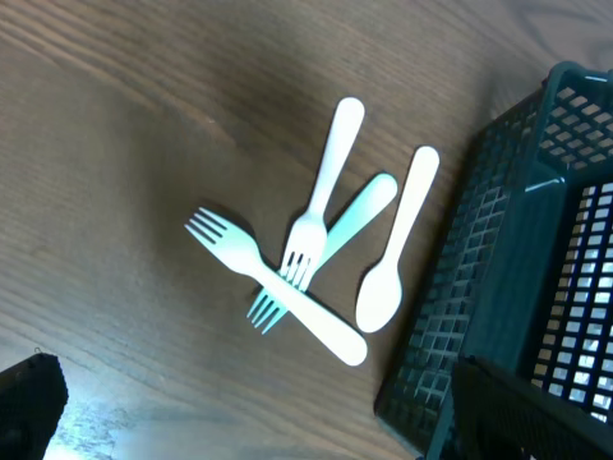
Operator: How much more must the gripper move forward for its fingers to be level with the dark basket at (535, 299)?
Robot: 21.0 centimetres
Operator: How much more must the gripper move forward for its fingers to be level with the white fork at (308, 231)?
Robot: 19.6 centimetres
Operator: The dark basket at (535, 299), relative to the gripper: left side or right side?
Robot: right
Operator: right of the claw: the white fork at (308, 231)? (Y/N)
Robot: Y
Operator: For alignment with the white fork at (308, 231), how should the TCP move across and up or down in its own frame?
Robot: 4.0 centimetres right, then 5.9 centimetres down
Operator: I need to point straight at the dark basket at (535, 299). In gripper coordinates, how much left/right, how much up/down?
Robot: 23.4 centimetres right, then 12.8 centimetres down
